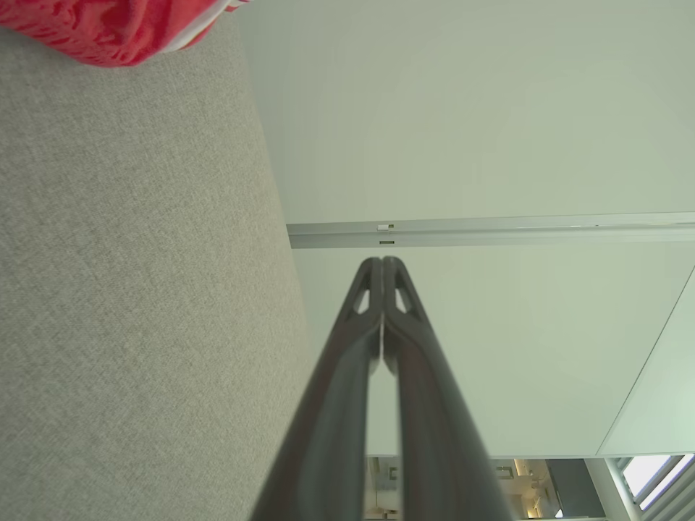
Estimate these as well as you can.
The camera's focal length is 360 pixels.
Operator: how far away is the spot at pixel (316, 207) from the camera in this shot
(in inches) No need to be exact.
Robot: Roughly 31in from the viewpoint.
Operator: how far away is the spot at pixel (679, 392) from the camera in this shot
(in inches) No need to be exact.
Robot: Roughly 38in from the viewpoint.
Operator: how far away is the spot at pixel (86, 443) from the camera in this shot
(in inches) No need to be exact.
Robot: Roughly 7in from the viewpoint.
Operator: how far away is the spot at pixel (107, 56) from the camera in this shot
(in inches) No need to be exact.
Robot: Roughly 6in from the viewpoint.
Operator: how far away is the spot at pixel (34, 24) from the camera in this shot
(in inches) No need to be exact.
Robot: Roughly 5in from the viewpoint.
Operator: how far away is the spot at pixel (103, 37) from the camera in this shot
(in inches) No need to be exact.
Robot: Roughly 5in from the viewpoint.
